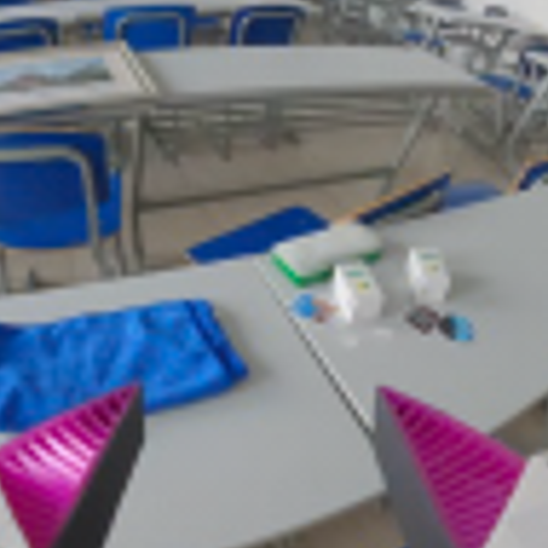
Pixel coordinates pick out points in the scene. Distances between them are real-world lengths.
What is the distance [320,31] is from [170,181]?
10.785ft

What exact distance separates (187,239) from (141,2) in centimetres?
102.6

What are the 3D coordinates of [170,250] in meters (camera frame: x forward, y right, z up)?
(1.939, -0.403, 0.084)

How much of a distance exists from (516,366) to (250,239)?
0.81m

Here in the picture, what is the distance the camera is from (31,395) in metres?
0.47

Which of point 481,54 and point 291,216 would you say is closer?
point 291,216

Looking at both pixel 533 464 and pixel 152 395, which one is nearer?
pixel 533 464

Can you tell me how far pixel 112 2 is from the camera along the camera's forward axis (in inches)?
76.84

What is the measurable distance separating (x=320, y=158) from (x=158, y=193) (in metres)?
0.93

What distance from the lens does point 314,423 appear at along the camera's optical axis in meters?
0.53

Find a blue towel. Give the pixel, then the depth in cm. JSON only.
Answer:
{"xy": [60, 360], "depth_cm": 52.4}

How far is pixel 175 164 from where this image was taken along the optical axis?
7.857 ft

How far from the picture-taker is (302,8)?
2.11 m

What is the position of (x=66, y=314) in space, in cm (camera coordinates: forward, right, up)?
(59.4, -25.7, -5.6)

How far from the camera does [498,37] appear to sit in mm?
3237

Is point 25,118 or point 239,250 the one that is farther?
point 239,250

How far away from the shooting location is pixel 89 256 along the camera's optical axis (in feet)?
5.87

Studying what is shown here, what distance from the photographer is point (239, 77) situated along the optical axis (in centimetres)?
128.0
